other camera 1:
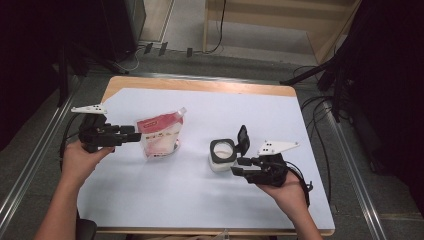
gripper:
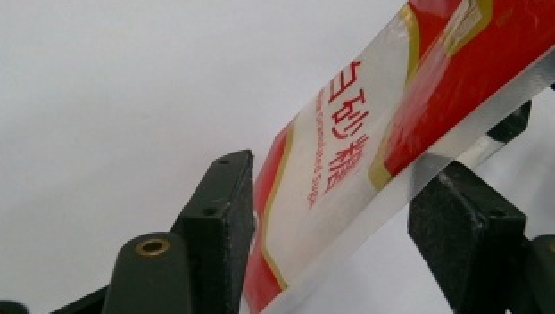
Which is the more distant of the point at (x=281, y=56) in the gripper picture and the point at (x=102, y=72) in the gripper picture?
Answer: point at (x=281, y=56) in the gripper picture
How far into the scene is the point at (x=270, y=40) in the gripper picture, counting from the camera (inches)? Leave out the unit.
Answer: 14.3
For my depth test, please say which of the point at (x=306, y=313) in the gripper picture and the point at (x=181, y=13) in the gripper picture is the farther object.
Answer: point at (x=181, y=13) in the gripper picture
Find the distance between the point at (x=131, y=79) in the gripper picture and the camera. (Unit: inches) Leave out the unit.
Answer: 10.9
